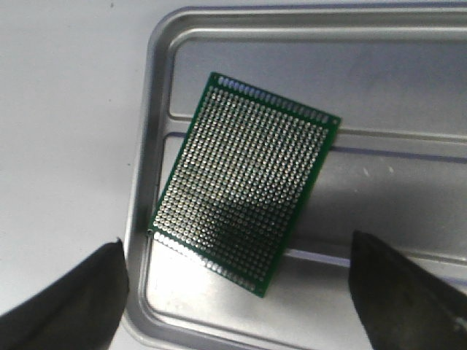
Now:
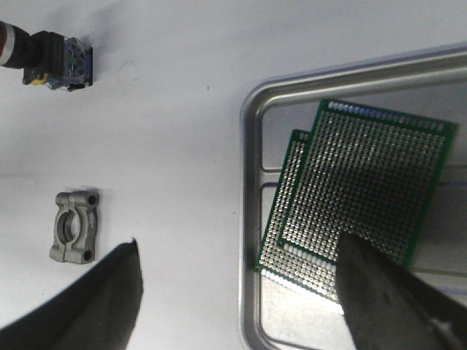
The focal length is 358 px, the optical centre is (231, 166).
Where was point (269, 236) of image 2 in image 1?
[168, 195]
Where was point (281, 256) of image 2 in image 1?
[179, 218]
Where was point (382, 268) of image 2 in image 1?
on the gripper
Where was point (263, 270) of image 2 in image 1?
[157, 233]
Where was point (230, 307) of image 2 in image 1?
hidden
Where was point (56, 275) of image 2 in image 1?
out of view
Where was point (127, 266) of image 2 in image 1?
on the gripper
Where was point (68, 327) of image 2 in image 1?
on the gripper
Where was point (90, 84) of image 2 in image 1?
out of view
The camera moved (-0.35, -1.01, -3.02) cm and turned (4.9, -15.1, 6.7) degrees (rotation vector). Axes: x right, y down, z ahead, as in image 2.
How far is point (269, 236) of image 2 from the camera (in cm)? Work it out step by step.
Match in image 1: (168, 195)
Lens distortion: small
With the camera's turn undone = (168, 195) rotated by (-4.9, 15.1, -6.7) degrees = (268, 227)
Shift in y = 227 − 236 = -9 px, too small to triangulate
Estimated depth ≈ 19.6 cm
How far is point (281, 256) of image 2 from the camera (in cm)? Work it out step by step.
Match in image 1: (179, 218)
Lens distortion: small
With the camera's turn undone = (179, 218) rotated by (-4.9, 15.1, -6.7) degrees = (282, 250)
Shift in y = 250 − 256 = -6 px, too small to triangulate
Estimated depth ≈ 19.2 cm
